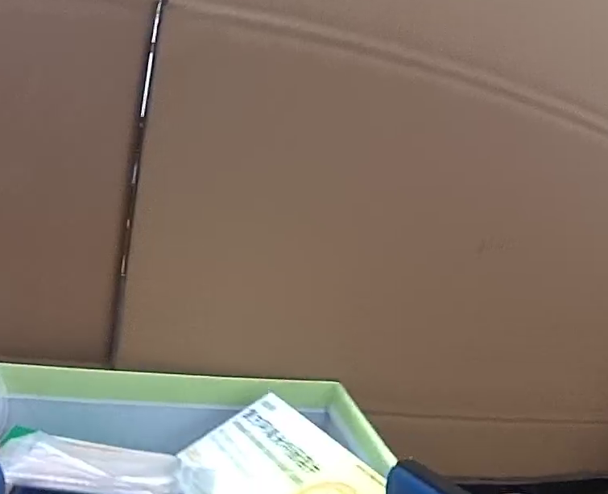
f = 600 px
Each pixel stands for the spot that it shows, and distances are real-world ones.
Q: Please estimate how far the point at (x=68, y=296) lies from the point at (x=495, y=91).
A: That's roughly 25.3 cm.
Q: In this picture, how far from the camera is the cardboard wall @ (x=191, y=116)?
A: Close to 27.6 cm.
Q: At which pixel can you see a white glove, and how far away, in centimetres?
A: The camera can't see the white glove from here.
Q: So how far away from us is the point at (x=192, y=72) in this picture?
A: 27.3 cm or so.
